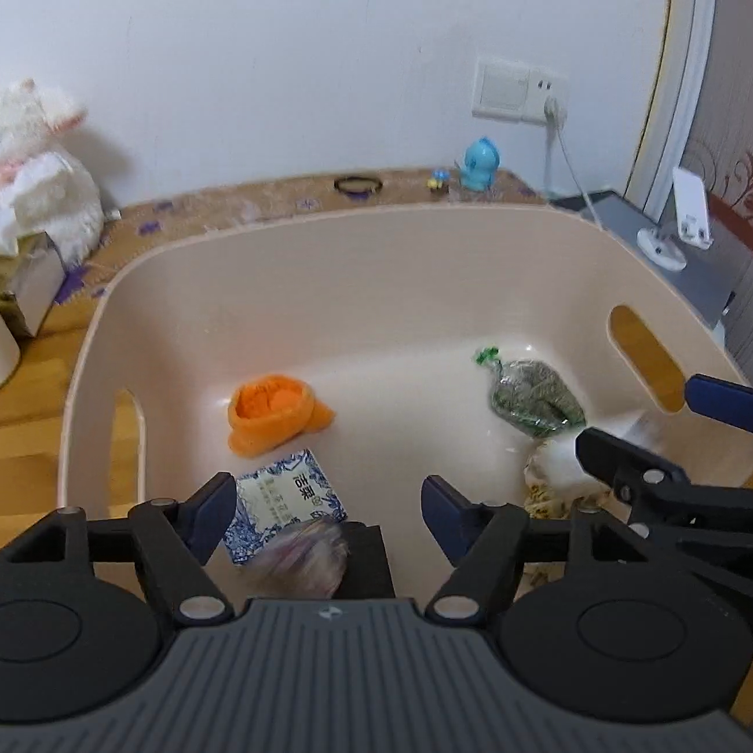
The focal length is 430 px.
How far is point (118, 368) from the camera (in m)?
0.182
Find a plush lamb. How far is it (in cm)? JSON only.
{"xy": [28, 186], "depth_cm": 31.3}
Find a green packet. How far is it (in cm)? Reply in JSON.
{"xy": [530, 395], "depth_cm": 25.9}
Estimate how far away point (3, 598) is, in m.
0.050
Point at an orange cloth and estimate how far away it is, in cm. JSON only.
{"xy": [270, 409], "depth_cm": 26.1}
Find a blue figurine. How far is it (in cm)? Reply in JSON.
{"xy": [482, 158], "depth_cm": 48.0}
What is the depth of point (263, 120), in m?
0.465
